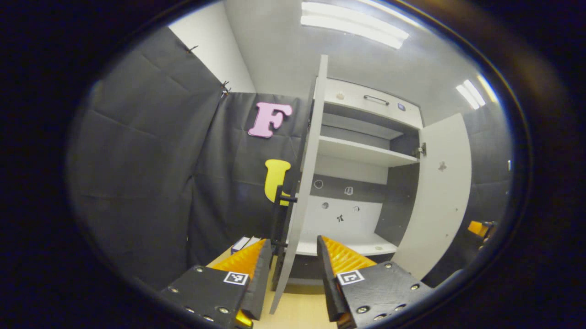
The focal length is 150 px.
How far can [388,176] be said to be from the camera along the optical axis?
30.7 centimetres

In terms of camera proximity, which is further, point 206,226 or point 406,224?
point 206,226

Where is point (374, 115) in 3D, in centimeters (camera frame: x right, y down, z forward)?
(14.5, -10.4, 21.6)

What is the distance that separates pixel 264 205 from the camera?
403 millimetres

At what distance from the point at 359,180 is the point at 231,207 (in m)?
0.364

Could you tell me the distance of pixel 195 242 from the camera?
0.348 meters

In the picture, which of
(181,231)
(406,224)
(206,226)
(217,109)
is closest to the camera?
(406,224)

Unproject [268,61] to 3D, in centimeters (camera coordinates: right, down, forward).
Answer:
(-17.7, -88.7, 80.4)

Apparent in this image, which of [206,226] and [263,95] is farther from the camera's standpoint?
[263,95]

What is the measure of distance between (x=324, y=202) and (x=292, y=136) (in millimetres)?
253

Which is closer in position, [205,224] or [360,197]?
[360,197]

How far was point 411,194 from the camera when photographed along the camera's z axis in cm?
21.1

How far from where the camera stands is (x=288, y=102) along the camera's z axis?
490mm

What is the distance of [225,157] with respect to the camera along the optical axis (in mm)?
416

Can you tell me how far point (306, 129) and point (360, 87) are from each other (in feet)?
0.506

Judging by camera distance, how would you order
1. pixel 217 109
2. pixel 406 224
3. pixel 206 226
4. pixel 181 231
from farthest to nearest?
1. pixel 217 109
2. pixel 206 226
3. pixel 181 231
4. pixel 406 224

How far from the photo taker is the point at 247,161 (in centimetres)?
42.5

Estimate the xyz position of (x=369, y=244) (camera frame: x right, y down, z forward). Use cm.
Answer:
(15.8, 18.2, 23.2)

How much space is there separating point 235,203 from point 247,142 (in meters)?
0.215

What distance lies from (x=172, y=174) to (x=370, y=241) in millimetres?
517

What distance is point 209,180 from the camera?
39.2 centimetres

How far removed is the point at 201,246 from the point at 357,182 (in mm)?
534

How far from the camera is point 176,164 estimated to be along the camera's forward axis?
0.304m
